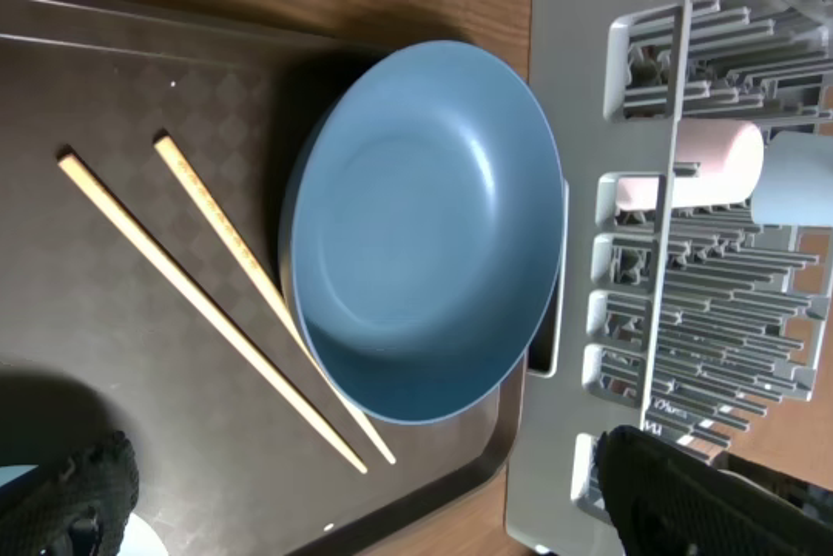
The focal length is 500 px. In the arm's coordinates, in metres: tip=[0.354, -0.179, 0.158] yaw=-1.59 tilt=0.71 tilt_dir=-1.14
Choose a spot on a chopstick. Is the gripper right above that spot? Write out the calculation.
Chopstick: at (70, 162)
Where the gripper would land: (136, 301)
Gap right in the image ≈ -0.022 m
Gap up in the image ≈ 0.059 m
Image right, in the arm's axes = (cos(yaw), sin(yaw)) = (cos(-1.59), sin(-1.59)) = (-0.019, -1.000)
Image up, in the arm's axes = (-sin(yaw), cos(yaw)) = (1.000, -0.019)
Move = gap right × image right + gap up × image up = -0.022 × (-0.019, -1.000) + 0.059 × (1.000, -0.019) = (0.059, 0.021) m
New position = tip + move = (0.354, -0.179) + (0.059, 0.021) = (0.413, -0.158) m
Length of the move = √(0.059² + 0.021²) = 0.063 m
Lined up (within 0.02 m)? 0.063 ≥ 0.02, so no
